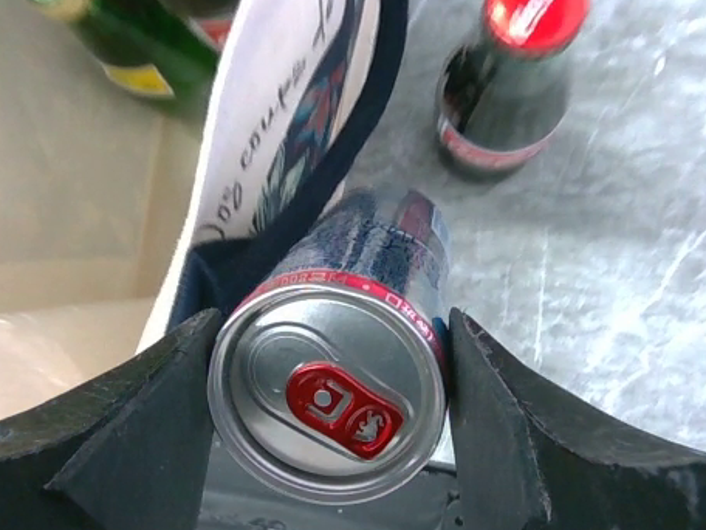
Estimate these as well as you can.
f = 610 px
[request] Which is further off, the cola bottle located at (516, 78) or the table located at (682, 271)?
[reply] table
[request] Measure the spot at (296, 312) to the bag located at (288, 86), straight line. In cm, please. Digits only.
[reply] 12.3
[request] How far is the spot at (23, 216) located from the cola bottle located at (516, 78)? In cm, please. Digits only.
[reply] 25.7
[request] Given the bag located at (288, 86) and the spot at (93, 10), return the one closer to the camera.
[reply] bag located at (288, 86)
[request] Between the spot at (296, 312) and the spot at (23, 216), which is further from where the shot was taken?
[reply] spot at (23, 216)
